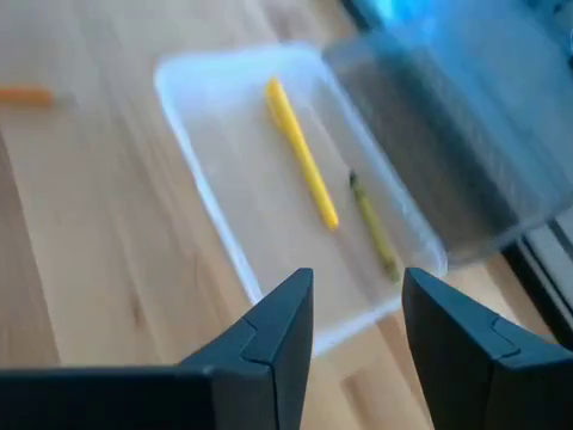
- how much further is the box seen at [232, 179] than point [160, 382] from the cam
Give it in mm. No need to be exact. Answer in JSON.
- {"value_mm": 246}
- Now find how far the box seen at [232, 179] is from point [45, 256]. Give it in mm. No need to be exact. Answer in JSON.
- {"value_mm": 121}
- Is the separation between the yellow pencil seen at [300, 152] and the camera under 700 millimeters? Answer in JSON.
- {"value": true}
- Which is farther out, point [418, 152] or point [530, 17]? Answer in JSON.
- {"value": "point [530, 17]"}
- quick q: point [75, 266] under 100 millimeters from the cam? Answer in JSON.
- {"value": false}
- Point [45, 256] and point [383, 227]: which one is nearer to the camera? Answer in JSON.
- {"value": "point [45, 256]"}
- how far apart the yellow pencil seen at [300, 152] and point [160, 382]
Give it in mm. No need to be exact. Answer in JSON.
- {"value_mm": 274}
